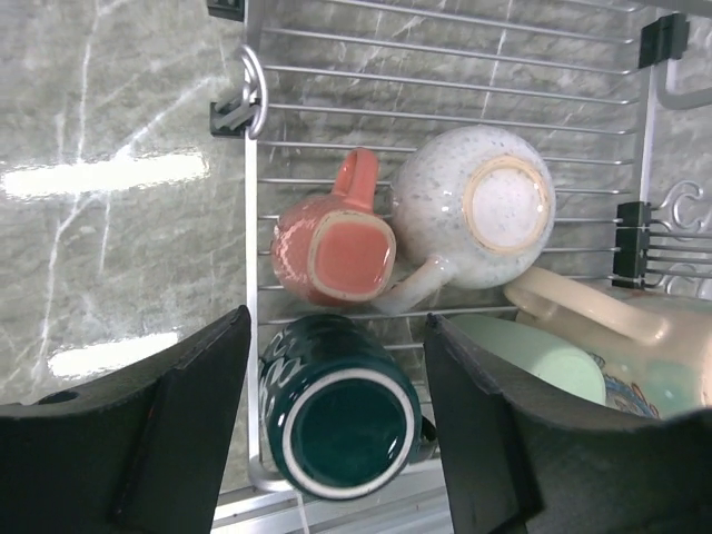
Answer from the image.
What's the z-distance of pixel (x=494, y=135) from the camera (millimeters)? I'd say 238 mm.
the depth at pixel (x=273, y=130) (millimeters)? I'd estimate 322 mm.
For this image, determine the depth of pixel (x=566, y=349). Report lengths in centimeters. I'd say 23.1 cm.
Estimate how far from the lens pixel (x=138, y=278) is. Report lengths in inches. That's 12.2 in.
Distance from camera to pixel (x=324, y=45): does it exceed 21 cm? yes
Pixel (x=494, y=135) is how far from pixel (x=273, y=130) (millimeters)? Around 163 mm, point to point.
